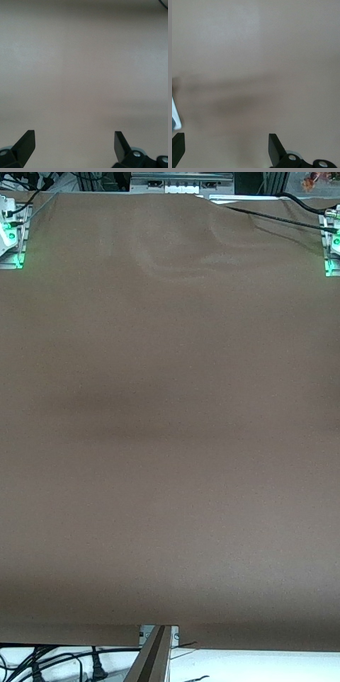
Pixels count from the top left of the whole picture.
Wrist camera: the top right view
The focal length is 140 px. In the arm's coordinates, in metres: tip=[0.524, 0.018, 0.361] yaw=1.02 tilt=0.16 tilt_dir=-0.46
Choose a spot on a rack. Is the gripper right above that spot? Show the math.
Rack: pixel (172, 102)
Going straight down, the gripper lands at: (232, 74)
Error right in the image ~ -0.226 m
Error up in the image ~ -0.100 m
Image right, in the arm's axes = (cos(yaw), sin(yaw)) = (cos(1.02), sin(1.02)) = (0.523, 0.852)
Image up, in the arm's axes = (-sin(yaw), cos(yaw)) = (-0.852, 0.523)
Move = error right * image right + error up * image up = -0.226 * (0.523, 0.852) + (-0.100) * (-0.852, 0.523) = (-0.033, -0.245) m
Goal = tip + move = (0.524, 0.018) + (-0.033, -0.245) = (0.491, -0.227) m
Length of the move = sqrt((-0.033)**2 + (-0.245)**2) = 0.247 m
Lined up (within 0.02 m)? 0.247 >= 0.02, so no
